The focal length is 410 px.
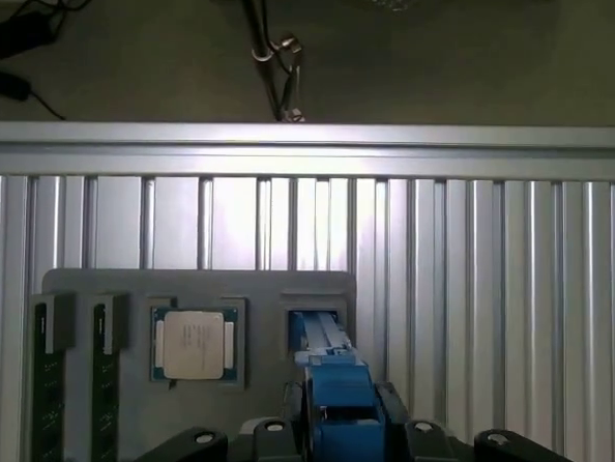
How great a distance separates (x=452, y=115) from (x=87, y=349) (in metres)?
1.077

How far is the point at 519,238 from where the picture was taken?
0.277m

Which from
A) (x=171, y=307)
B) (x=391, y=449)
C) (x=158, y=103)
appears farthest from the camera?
(x=158, y=103)

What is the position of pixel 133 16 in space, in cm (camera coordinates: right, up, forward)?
(-48.3, 59.5, 112.6)

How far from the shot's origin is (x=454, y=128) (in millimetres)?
280

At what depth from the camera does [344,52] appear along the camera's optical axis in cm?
111.9

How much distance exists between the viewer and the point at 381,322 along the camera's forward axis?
0.894 feet

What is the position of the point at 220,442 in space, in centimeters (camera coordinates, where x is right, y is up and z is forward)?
(-2.0, -4.8, 9.0)

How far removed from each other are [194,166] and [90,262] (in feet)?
0.315

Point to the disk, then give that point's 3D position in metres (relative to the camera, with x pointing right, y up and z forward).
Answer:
(334, 398), at (0.007, -0.043, 0.105)

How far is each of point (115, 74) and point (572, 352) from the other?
3.975ft

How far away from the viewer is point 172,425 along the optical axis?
26.2cm

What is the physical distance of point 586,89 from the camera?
3.677 feet

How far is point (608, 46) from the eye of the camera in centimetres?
113.1

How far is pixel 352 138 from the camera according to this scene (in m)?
0.280

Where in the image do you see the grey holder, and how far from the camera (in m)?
(267,293), 0.267 m

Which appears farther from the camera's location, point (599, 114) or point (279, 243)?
point (599, 114)

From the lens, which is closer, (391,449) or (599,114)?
(391,449)

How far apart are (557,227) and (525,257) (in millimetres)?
31
